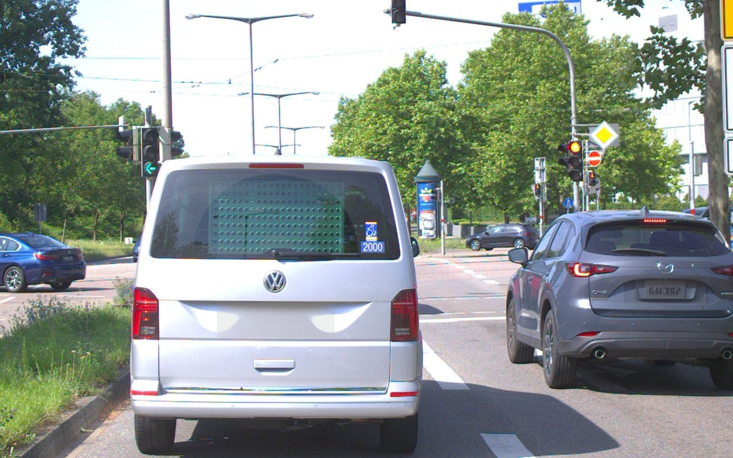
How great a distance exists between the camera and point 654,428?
11.8 meters

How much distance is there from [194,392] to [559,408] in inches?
186

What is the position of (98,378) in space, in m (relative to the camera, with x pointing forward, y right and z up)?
(12.86, -2.23, -1.23)

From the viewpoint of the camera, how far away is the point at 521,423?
1191cm

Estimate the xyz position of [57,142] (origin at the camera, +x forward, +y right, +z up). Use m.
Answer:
(75.72, -15.11, 4.20)

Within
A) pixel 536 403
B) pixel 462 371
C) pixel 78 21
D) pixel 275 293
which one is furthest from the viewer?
pixel 78 21

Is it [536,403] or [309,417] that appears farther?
[536,403]

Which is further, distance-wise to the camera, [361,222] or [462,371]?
[462,371]

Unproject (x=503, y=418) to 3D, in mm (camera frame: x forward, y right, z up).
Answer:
(12232, 1077, -1484)

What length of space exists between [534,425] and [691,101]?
44.9 ft

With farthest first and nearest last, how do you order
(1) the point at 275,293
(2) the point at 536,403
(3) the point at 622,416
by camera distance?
(2) the point at 536,403 → (3) the point at 622,416 → (1) the point at 275,293

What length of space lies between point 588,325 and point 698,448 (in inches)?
121

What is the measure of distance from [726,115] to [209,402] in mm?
16392

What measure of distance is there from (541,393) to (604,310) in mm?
1150

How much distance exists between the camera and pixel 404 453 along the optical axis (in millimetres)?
9869

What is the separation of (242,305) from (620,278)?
16.6 feet

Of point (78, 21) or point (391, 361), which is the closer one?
point (391, 361)

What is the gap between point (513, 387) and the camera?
48.1 ft

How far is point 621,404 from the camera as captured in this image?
13216mm

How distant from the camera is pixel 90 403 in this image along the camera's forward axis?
1167 cm

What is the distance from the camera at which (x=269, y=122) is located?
2546 inches

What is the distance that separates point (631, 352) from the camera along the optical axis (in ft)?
44.8

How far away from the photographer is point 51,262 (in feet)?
121
